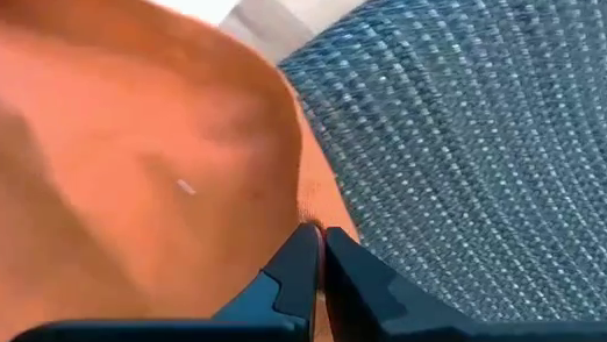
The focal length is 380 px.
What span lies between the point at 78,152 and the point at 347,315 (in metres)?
0.127

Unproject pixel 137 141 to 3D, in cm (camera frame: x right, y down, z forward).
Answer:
(-6.8, -1.2, 15.2)

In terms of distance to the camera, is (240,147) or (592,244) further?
(592,244)

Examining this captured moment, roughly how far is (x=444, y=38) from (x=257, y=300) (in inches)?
5.31

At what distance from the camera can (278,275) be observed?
72 mm

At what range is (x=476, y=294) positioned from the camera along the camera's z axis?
18.0cm

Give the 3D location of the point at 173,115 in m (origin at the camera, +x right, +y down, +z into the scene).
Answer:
(-0.054, -0.023, 0.156)

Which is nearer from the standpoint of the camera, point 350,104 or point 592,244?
point 350,104

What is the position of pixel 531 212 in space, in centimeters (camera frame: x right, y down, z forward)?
(10.6, 1.9, 17.9)

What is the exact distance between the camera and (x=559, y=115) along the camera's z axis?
0.571ft

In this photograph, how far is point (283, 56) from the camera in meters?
0.177

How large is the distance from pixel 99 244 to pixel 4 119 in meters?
0.061

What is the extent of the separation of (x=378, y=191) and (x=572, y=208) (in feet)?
0.311

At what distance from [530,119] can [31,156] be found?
0.694 ft

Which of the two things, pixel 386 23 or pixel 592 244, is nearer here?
pixel 386 23

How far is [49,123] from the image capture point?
0.144 meters

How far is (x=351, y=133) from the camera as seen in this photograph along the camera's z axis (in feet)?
0.519

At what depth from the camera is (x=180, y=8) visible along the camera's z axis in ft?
0.563

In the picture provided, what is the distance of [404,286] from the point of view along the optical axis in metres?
0.069

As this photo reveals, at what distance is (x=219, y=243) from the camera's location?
6.24 inches

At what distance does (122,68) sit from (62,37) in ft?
0.083
